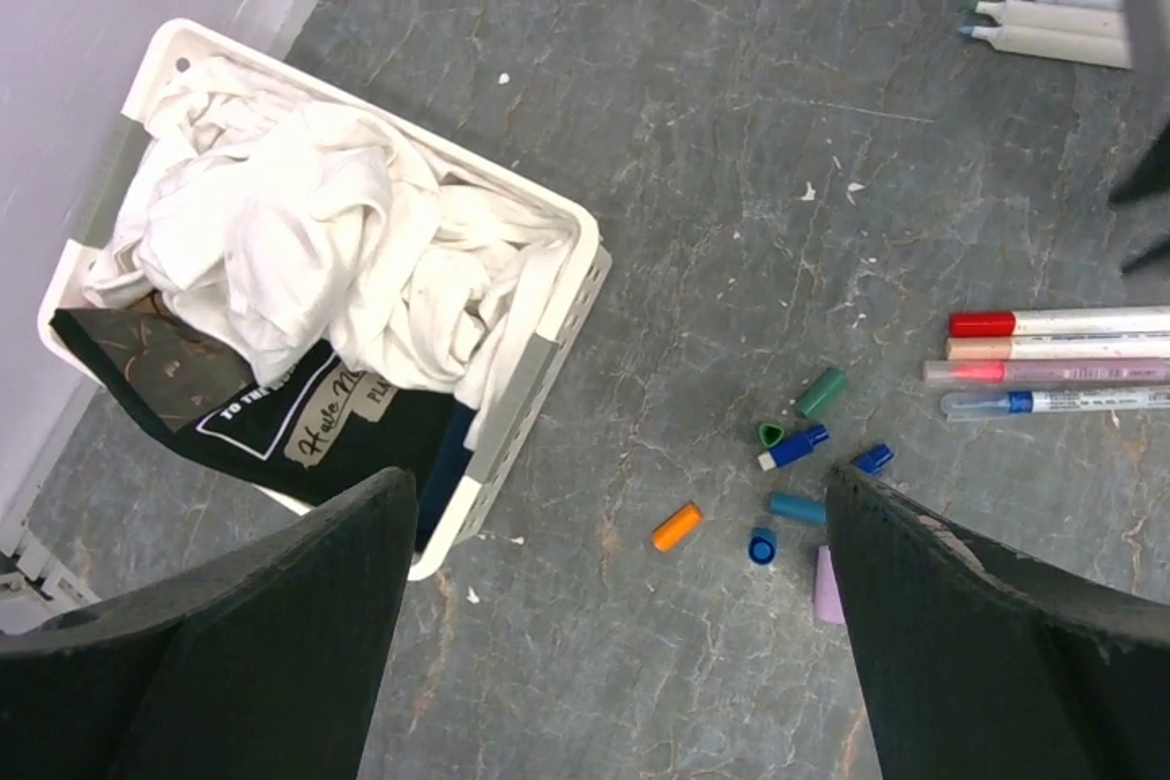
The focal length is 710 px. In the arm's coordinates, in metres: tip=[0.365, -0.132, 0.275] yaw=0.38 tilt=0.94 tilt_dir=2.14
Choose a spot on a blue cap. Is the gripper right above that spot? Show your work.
Blue cap: at (761, 537)
Spot straight below the gripper: (737, 440)
Error right in the image: about 0.015 m
Error up in the image: about -0.050 m
Image right, in the arm's axes = (cos(yaw), sin(yaw)) = (cos(0.38), sin(0.38)) = (0.929, 0.371)
Image up, in the arm's axes = (-sin(yaw), cos(yaw)) = (-0.371, 0.929)
Move = error right * image right + error up * image up = 0.015 * (0.929, 0.371) + (-0.050) * (-0.371, 0.929) = (0.032, -0.041) m
Goal = tip + move = (0.365, -0.132) + (0.032, -0.041) = (0.397, -0.173) m
Distance to move = sqrt(0.032^2 + (-0.041)^2) = 0.052 m
Lined up (within 0.02 m)? 0.052 >= 0.02, so no
